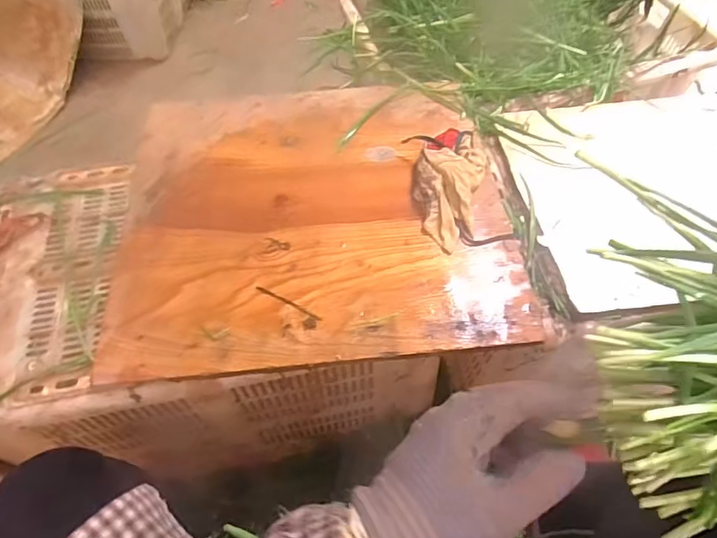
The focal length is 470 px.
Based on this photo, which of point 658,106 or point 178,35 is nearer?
point 658,106

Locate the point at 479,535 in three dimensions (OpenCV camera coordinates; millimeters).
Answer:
(56, 123, 216)

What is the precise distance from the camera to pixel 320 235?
61.6 centimetres

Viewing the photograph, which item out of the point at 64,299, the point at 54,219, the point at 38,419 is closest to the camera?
the point at 38,419

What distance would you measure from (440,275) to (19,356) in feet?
1.668

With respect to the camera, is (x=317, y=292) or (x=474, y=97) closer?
(x=317, y=292)

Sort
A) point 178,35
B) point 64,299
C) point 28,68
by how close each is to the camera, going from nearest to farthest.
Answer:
point 64,299
point 28,68
point 178,35

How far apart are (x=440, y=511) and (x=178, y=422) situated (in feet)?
1.583

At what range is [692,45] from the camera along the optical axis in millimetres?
926

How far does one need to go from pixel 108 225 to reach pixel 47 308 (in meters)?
0.138

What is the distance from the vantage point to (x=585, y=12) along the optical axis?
1.034 m

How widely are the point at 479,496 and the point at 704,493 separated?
0.429 feet

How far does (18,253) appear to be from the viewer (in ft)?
2.042

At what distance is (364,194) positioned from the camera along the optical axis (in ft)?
2.141

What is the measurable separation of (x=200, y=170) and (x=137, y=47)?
3.451 feet

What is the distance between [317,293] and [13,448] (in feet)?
1.256

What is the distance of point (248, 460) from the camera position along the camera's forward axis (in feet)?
2.496

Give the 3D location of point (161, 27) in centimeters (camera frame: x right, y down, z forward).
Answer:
(-60.0, -73.4, 142.3)

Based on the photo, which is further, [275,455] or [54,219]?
[275,455]

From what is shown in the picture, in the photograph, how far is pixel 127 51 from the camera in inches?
57.13

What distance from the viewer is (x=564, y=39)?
970 millimetres

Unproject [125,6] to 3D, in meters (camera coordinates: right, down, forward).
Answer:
(-0.677, -0.762, 1.353)

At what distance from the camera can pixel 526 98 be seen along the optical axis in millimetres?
772
